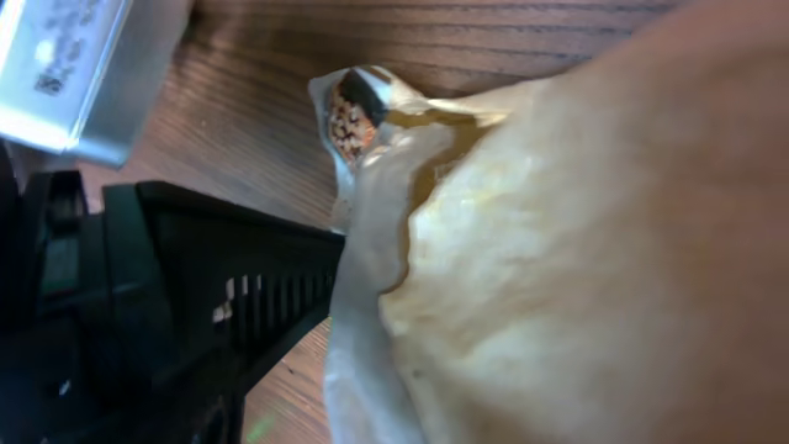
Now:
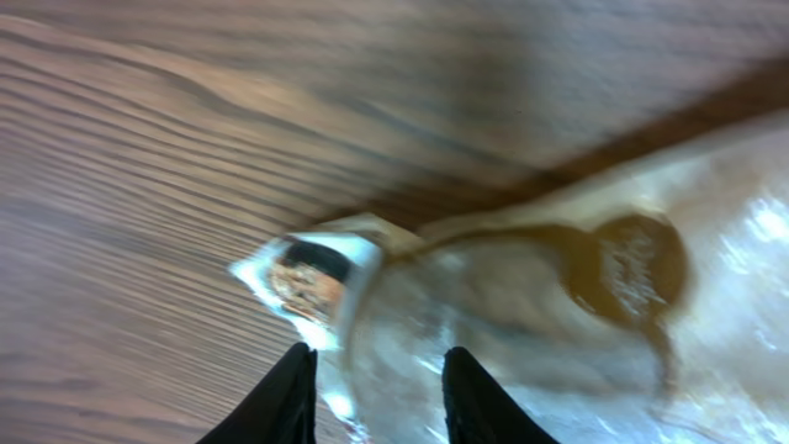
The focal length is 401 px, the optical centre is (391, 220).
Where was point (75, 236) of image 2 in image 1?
hidden
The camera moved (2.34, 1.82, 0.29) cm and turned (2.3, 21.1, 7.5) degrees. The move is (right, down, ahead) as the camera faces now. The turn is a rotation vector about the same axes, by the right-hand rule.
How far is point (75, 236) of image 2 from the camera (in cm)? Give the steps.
In image 1: hidden, so can't triangulate
Depth by eye ~ 17.3 cm
